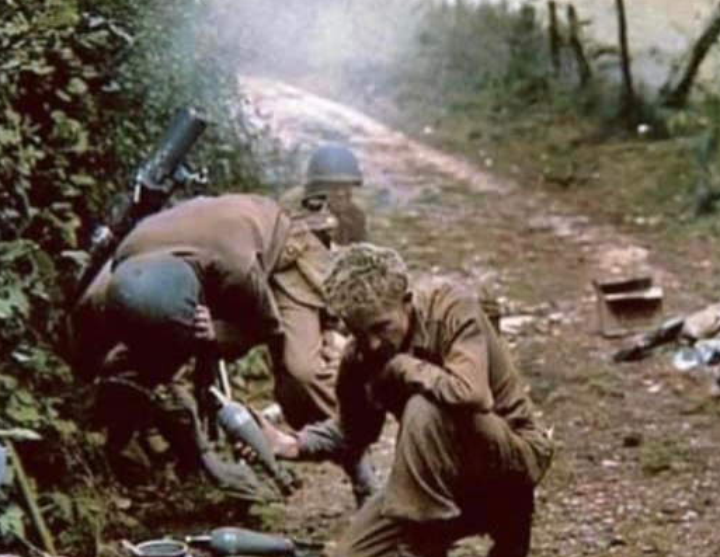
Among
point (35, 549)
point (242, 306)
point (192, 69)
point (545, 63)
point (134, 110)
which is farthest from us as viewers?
point (545, 63)

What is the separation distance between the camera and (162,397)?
678cm

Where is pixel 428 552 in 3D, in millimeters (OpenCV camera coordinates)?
(238, 946, 5801)

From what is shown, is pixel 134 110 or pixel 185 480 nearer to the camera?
pixel 185 480

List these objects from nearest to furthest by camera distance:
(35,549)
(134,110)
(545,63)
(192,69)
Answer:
(35,549), (134,110), (192,69), (545,63)

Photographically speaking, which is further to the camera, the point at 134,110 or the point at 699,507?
the point at 134,110

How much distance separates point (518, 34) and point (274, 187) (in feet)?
20.9

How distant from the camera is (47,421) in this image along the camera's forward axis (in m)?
5.78

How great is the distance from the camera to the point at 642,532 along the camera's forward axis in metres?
6.72

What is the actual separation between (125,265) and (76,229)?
72 cm

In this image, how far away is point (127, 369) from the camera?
21.6ft

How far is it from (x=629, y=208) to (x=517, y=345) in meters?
3.81

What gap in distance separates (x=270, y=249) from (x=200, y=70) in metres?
3.33

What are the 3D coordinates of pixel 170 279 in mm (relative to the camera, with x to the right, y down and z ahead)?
(-714, 5, 6421)

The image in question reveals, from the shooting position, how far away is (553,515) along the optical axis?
6991 millimetres

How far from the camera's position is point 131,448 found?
710 centimetres

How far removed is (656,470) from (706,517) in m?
0.73

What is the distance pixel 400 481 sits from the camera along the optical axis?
5.70 meters

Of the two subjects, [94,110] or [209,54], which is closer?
[94,110]

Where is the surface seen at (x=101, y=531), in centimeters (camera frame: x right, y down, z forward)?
(-95, 93, 629)

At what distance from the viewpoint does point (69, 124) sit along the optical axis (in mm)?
6750

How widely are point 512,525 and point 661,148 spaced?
922 centimetres

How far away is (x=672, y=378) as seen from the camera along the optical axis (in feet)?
30.3
